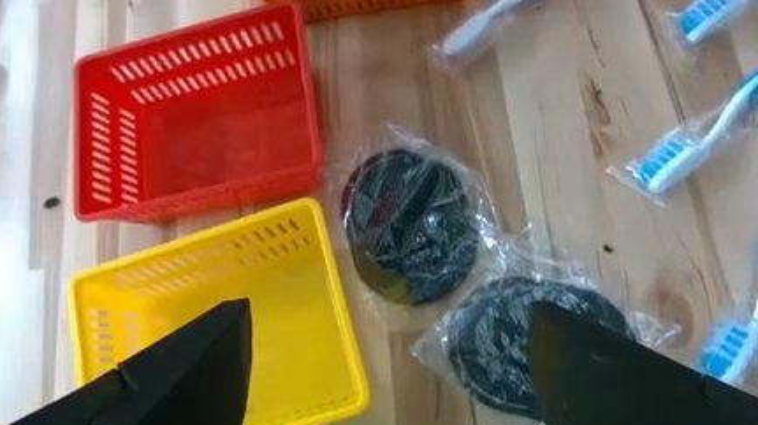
On which side should I place a label so it sits over the yellow basket at (259, 259), left or right?
A) left B) right
-> A
If the picture stays fixed, which way must the frame move to put the red basket at (197, 129) in the centre, left or right?
A) left B) right
-> A
